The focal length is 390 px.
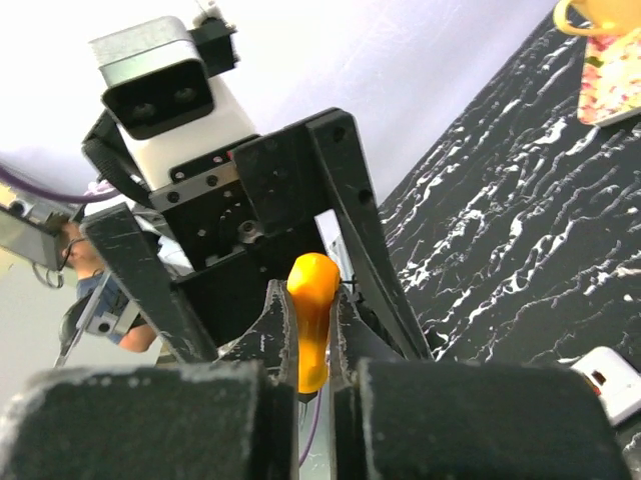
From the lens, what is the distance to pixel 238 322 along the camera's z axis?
21.7 cm

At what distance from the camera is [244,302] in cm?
21.5

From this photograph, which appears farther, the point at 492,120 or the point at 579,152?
the point at 492,120

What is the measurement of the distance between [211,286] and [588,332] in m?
0.328

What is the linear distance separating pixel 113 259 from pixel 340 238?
0.702 metres

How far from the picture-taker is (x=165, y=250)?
1.735ft

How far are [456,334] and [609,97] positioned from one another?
1.074 feet

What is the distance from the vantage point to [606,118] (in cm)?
42.2

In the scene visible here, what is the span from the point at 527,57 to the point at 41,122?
2.731 feet

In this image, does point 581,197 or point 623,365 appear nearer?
point 623,365

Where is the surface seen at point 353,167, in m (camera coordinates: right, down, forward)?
(0.014, -0.037, 0.187)

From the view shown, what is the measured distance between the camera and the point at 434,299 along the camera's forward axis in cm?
52.9

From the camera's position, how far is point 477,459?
0.032 meters

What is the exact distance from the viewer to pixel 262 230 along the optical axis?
203 millimetres

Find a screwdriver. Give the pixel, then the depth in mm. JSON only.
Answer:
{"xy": [312, 311], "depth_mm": 124}

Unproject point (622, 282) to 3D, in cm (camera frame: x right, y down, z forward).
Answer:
(26.1, 3.4, 34.0)

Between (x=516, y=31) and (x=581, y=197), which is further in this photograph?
(x=516, y=31)

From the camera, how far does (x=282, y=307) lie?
0.374 feet
